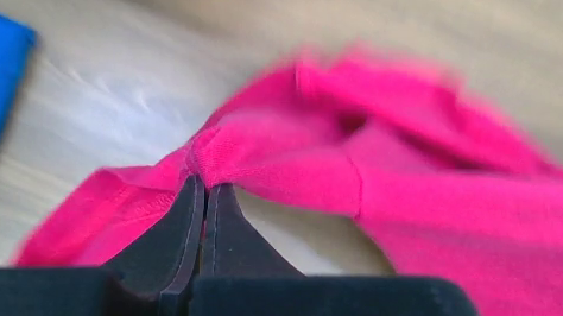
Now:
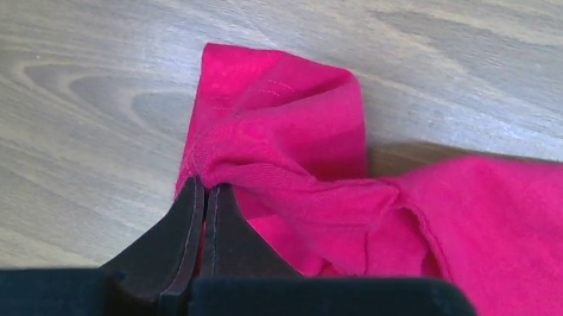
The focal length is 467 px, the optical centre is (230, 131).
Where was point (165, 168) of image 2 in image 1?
[162, 139]
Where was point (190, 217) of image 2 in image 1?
on the gripper
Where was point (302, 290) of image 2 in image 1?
on the gripper
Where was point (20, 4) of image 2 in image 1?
[79, 28]
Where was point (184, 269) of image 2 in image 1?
on the gripper
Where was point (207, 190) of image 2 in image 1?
on the gripper
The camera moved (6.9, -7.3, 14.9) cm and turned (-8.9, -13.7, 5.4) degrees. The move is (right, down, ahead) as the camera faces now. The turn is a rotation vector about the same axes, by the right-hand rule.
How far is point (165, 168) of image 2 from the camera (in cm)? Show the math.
In image 1: (162, 139)
Lens distortion: small
Without the rotation = (162, 139) rotated by (8.9, 13.7, -5.4) degrees = (272, 67)
Parallax in x = 272 - 165 = 107 px
Pixels from centre = 272 - 230 = 42 px
Depth = (focal length * move right - pixels from centre * move ahead) / parallax = (467 * 6.9 - 42 * 14.9) / 107 = (3222.3 - 625.8) / 107 = 2596.5 / 107 = 24.3 cm
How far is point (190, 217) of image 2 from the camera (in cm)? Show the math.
In image 1: it moves with the camera, so can't triangulate
Depth by eye ~ 10.7 cm
